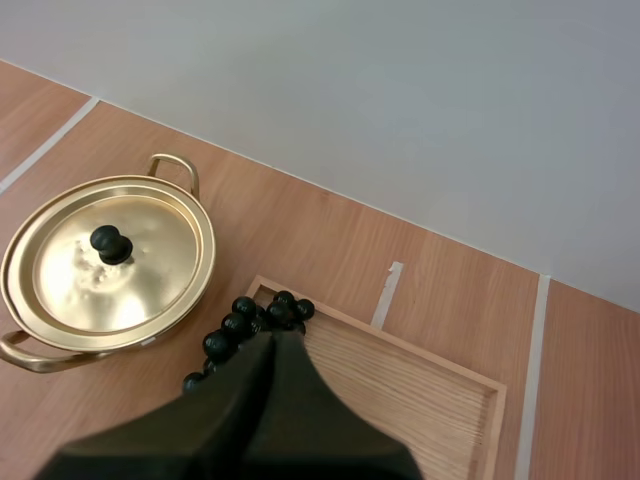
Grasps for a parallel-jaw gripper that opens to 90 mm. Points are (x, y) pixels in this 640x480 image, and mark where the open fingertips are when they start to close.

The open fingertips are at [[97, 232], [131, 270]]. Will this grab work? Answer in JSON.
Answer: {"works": true}

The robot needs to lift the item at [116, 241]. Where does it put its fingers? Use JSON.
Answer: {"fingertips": [[89, 266], [142, 236]]}

